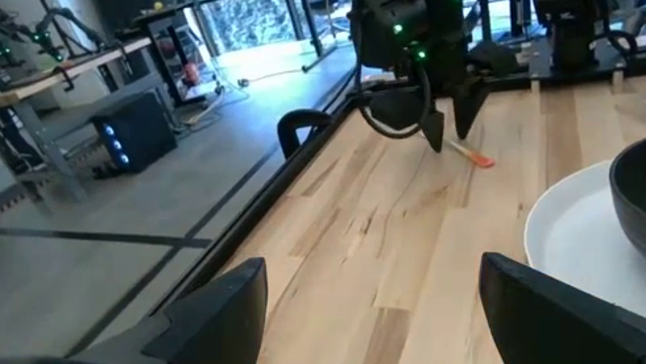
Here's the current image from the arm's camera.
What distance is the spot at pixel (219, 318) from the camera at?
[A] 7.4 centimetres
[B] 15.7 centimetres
A
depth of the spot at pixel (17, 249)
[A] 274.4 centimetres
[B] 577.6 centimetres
A
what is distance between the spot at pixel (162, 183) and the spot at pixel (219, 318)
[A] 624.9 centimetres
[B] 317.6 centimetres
B
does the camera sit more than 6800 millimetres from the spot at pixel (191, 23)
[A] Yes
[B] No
B
